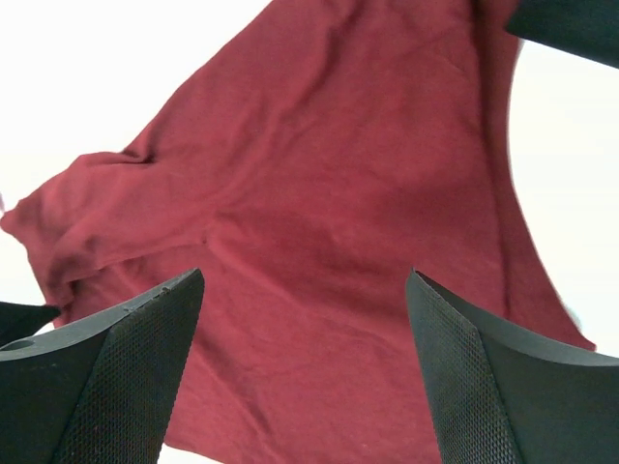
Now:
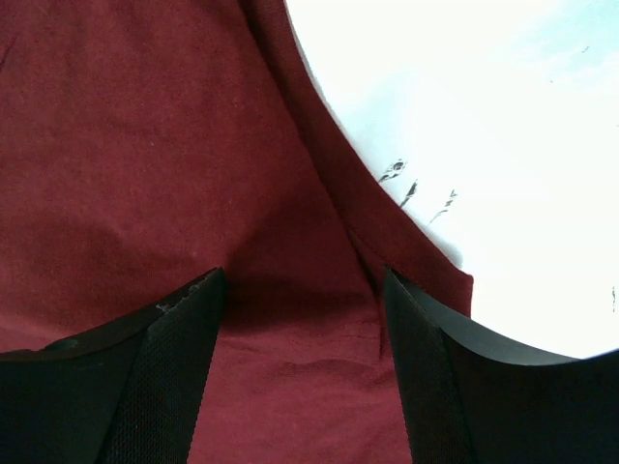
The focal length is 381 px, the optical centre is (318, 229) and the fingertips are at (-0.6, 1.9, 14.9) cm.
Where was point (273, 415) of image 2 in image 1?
[400, 409]
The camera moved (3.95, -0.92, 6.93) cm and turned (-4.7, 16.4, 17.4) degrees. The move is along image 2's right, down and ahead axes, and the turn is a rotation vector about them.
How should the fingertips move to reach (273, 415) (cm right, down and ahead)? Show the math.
Match in image 1: (400, 409)
Lens distortion: small
With the camera's turn undone = (400, 409) rotated by (4.7, -16.4, -17.4) degrees = (332, 352)
Disparity in y = 352 - 415 = -63 px
Pixels from centre = 352 - 229 = 123 px
Depth = (focal length × move down - pixels from centre × move ahead) / disparity = (381 × (-0.92) - 123 × 6.93) / (-63) = (-350.52 - 852.39) / (-63) = -1202.91 / (-63) = 19.1 cm
Right of the camera = (x - centre x) × depth / focal length = (273 - 318) × 19.1 / 381 = -2.3 cm
Down from the camera = (y - centre y) × depth / focal length = (415 - 229) × 19.1 / 381 = 9.3 cm
From the fingertips = (right, down, depth) - fingertips = (-2.3, 9.3, 19.1) - (-0.6, 1.9, 14.9) = (-1.7, 7.4, 4.2) cm
If I closed now, would that point be between the fingertips? no
